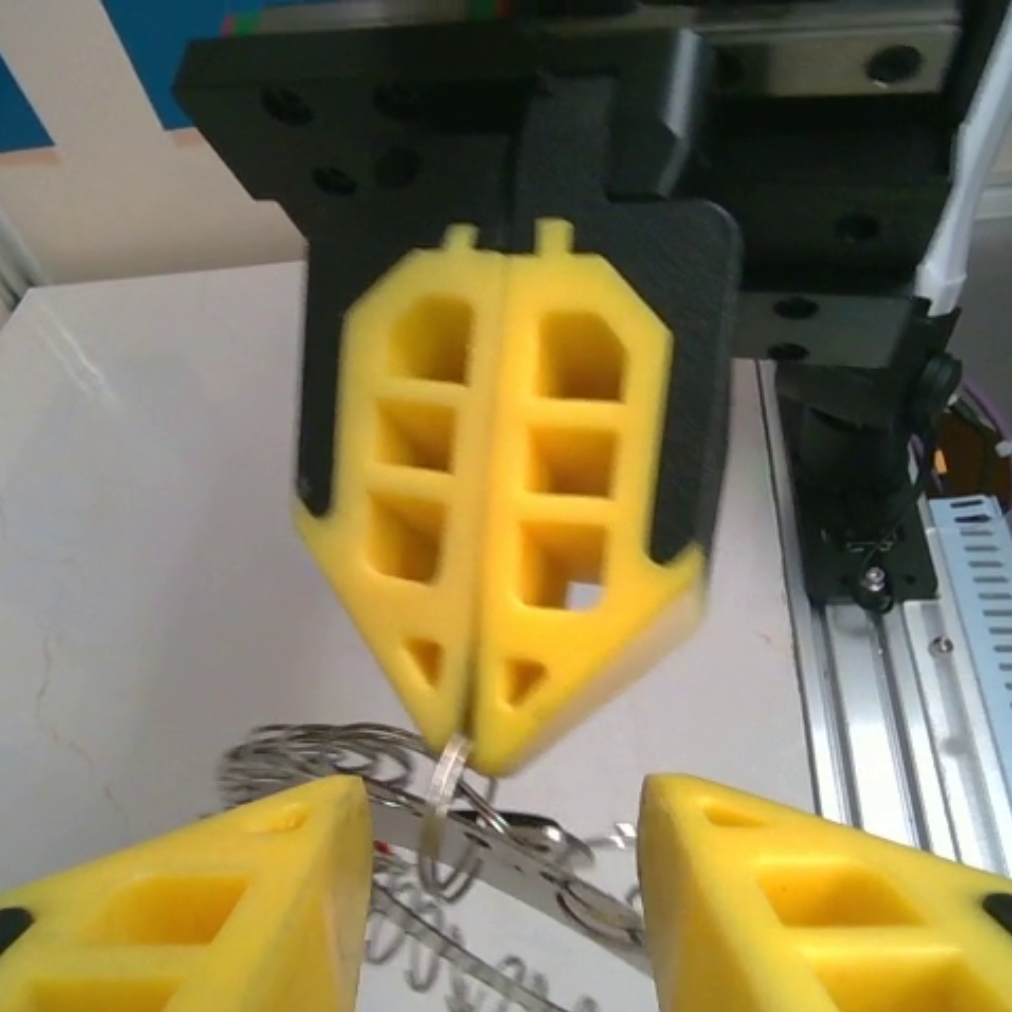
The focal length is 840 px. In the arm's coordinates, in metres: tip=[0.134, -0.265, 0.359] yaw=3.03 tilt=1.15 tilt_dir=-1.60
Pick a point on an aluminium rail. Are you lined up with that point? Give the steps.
Aluminium rail: at (953, 710)
Going straight down, the gripper lands: below the picture
Gap right in the picture ≈ 0.172 m
Gap up in the picture ≈ 0.160 m
Picture right, in the arm's axes = (cos(yaw), sin(yaw)) = (cos(3.03), sin(3.03)) = (-0.994, 0.111)
Picture up, in the arm's axes = (-sin(yaw), cos(yaw)) = (-0.111, -0.994)
Move = gap right × picture right + gap up × picture up = 0.172 × (-0.994, 0.111) + 0.160 × (-0.111, -0.994) = (-0.189, -0.140) m
Target = tip + move = (0.134, -0.265) + (-0.189, -0.140) = (-0.055, -0.405) m
Distance to move = √((-0.189)² + (-0.140)²) = 0.235 m
Lined up (within 0.02 m)? 0.235 ≥ 0.02, so no
